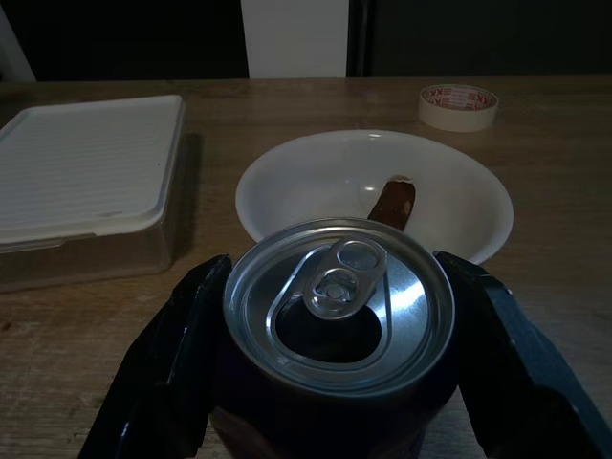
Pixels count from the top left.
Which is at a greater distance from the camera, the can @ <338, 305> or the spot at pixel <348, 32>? The spot at pixel <348, 32>.
